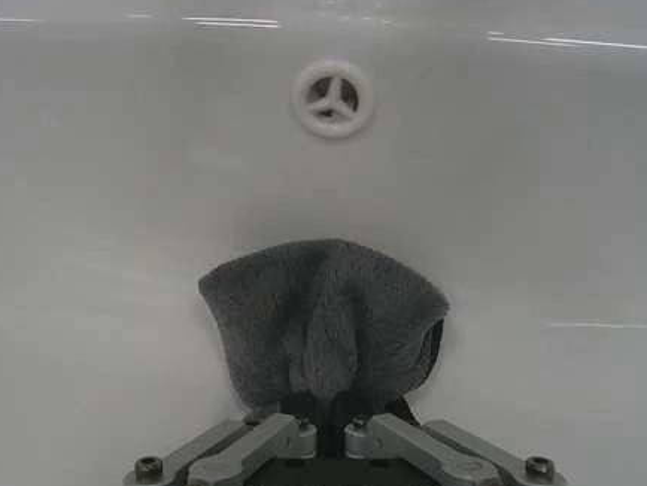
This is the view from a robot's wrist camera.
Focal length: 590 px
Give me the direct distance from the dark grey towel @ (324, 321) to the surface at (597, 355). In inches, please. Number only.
4.6
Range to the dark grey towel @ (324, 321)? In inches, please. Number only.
7.4
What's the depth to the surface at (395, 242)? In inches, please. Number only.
9.2
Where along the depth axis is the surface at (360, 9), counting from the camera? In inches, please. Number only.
8.1
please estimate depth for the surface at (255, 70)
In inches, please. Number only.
8.1
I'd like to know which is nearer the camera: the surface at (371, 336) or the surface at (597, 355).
surface at (371, 336)
